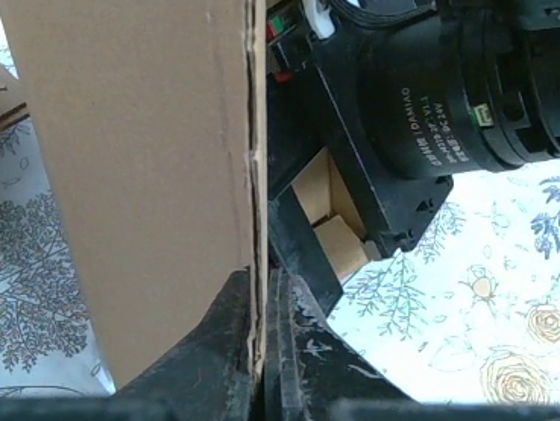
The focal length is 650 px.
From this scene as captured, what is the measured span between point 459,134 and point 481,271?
159mm

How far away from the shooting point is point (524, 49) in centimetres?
18.0

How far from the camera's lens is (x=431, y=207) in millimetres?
249

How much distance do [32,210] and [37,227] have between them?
0.01 meters

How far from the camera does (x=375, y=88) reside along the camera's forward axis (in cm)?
21.3

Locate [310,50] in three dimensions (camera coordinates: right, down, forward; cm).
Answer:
(0.9, -5.0, 20.3)

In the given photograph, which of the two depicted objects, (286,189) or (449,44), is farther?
(286,189)

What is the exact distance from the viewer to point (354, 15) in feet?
0.70

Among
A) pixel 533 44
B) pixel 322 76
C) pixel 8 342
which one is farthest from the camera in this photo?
pixel 8 342

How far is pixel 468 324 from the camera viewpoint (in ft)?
1.05

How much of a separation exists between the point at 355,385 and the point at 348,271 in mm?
161

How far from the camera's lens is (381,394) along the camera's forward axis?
8.0cm

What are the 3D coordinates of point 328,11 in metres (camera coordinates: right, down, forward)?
(0.016, -0.065, 0.213)

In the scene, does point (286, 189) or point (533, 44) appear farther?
point (286, 189)

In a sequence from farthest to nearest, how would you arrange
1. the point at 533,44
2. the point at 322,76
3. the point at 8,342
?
the point at 8,342, the point at 322,76, the point at 533,44

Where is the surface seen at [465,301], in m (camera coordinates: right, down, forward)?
(0.093, 0.046, 0.329)

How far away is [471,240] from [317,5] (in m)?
0.19

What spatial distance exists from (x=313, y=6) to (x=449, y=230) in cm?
18.4

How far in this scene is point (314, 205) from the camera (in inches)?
9.24

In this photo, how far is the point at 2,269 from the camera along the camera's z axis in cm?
28.8

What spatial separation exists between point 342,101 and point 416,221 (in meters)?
0.06

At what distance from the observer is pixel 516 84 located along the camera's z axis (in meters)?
0.19
